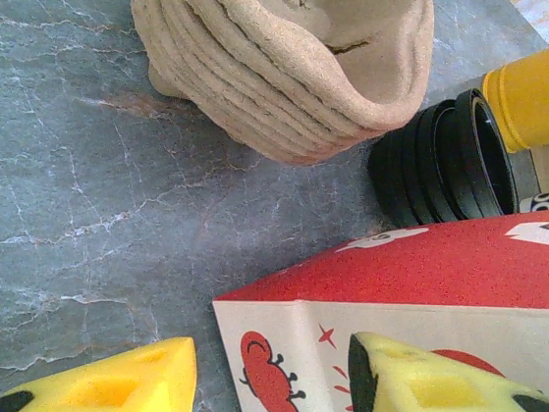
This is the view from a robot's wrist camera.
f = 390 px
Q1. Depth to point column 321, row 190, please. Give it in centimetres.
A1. 23.3

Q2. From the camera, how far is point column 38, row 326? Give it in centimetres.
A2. 13.3

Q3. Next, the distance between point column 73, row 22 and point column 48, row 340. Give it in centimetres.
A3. 12.6

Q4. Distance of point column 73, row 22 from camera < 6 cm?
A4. No

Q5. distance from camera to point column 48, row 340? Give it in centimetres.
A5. 13.4

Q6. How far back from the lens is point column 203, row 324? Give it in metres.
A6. 0.172

